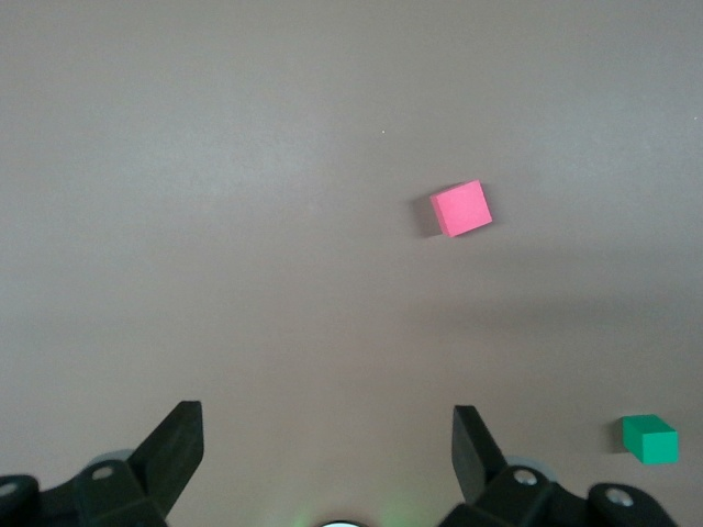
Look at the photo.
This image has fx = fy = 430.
If the pink cube near (459, 205) and the green cube near (650, 438) were accidentally swapped, on which side of the pink cube near (459, 205) would the green cube near (650, 438) then be, right or left?
Options: right | left

left

Is the green cube near (650, 438) neither right of the centre nor in the exact middle of the photo?
Options: yes | no

no

